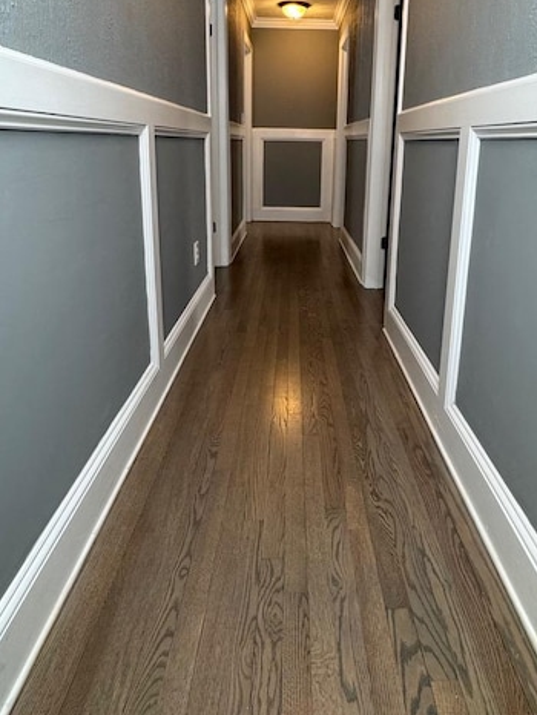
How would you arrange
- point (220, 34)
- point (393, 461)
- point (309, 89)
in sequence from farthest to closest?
point (309, 89)
point (220, 34)
point (393, 461)

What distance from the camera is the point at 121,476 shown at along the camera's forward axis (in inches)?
59.9

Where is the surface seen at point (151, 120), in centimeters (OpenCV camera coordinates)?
(-38, -79, 154)

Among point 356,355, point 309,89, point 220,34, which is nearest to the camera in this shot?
point 356,355

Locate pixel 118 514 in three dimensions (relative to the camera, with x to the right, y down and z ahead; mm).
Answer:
(-373, 378, 1413)

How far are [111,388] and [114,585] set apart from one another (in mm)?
462

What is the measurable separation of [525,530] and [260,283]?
250cm

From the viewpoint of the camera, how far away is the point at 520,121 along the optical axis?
939mm

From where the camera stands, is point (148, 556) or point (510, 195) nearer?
point (510, 195)

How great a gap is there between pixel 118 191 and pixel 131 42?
46 cm

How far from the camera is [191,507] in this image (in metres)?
1.42

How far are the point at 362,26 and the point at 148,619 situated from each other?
3.61 metres

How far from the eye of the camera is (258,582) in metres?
1.20

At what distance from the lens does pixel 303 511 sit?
139cm

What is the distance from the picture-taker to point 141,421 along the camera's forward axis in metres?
1.68

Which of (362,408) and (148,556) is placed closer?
(148,556)

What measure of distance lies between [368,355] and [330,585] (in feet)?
4.07

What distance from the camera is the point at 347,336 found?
8.14ft

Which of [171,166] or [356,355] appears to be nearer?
[171,166]

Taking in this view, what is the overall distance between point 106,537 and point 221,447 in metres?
0.42

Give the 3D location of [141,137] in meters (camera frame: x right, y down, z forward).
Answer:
(-0.40, -0.71, 1.50)

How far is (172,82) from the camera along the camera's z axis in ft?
6.03

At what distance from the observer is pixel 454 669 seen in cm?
102
